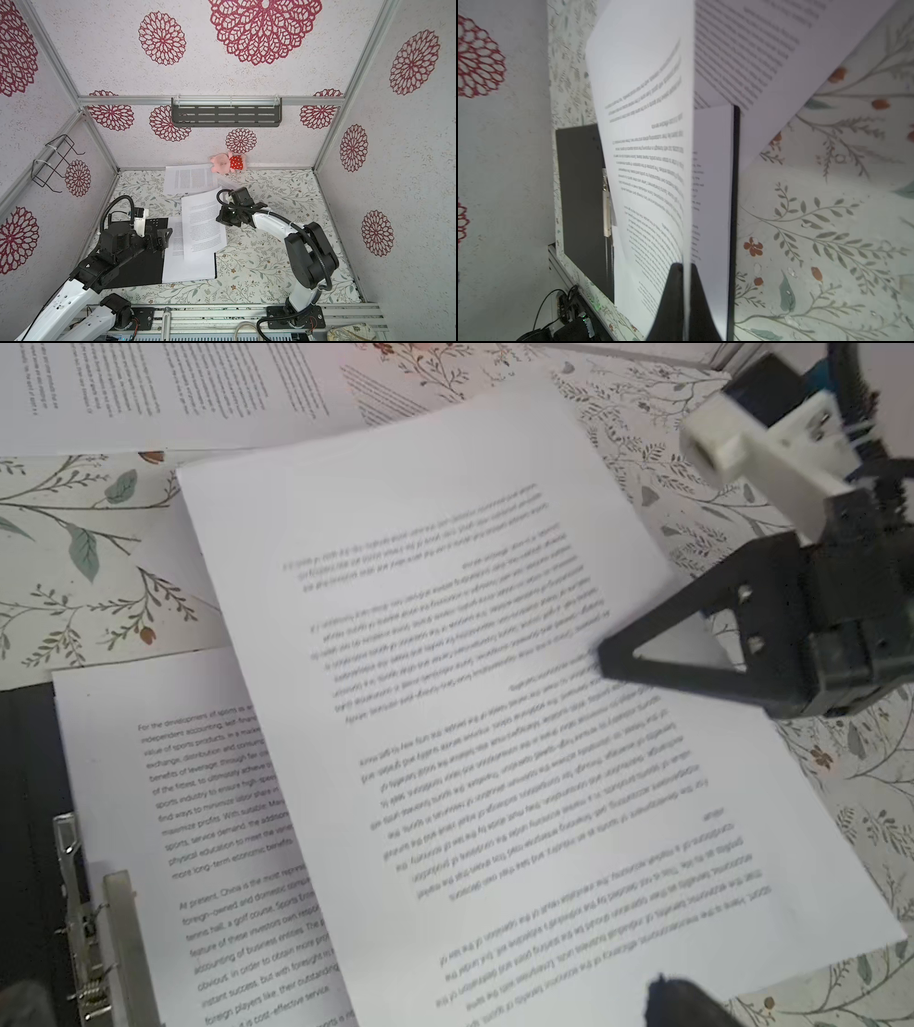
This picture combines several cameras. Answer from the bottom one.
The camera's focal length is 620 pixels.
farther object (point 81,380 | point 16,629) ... point 81,380
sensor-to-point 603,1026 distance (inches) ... 10.6
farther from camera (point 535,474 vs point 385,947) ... point 535,474
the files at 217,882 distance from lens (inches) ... 10.7
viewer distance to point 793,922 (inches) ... 10.9
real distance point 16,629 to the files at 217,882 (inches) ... 6.2
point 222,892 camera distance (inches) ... 10.6
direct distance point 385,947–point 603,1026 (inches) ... 3.7
